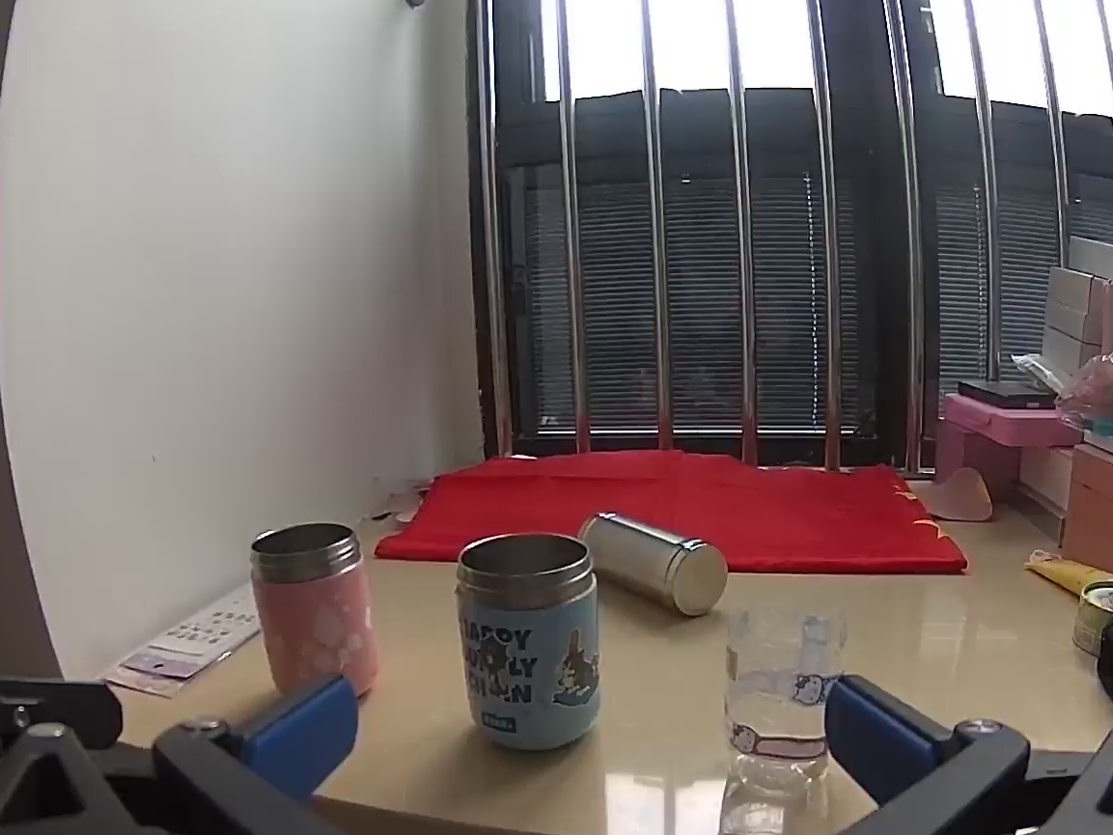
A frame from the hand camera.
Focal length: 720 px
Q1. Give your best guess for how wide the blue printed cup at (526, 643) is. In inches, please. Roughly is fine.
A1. 3

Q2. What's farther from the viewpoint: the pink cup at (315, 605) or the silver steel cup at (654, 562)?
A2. silver steel cup

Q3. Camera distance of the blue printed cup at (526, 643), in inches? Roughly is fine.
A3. 15

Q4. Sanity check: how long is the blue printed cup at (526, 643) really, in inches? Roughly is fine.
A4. 5

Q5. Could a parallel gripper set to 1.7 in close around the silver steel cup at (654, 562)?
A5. no

